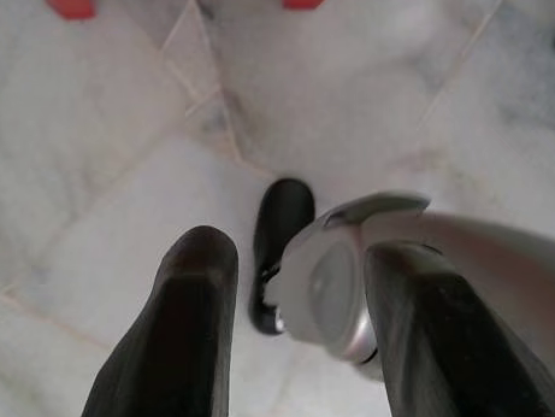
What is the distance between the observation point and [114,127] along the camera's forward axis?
61.5cm

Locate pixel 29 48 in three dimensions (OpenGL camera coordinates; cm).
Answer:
(-30.7, 19.7, -60.4)

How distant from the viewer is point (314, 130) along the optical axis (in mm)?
626

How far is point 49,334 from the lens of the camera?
61.8 cm

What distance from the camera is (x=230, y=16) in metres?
0.61

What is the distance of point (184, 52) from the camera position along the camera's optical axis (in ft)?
2.02

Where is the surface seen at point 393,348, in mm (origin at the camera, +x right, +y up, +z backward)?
(20, -24, -85)

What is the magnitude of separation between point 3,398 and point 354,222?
57.1 centimetres

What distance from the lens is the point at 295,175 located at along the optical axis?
2.054 feet

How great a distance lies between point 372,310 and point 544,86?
655mm

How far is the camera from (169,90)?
2.020 feet

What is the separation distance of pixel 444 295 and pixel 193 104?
1.896 feet

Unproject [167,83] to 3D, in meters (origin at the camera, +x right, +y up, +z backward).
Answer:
(-0.137, 0.155, -0.615)

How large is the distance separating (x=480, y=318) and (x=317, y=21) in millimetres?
606

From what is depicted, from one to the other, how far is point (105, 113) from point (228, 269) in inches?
22.75

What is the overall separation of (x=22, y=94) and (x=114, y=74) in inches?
4.68

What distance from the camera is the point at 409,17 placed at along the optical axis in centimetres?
62.8

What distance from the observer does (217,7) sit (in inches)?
24.16
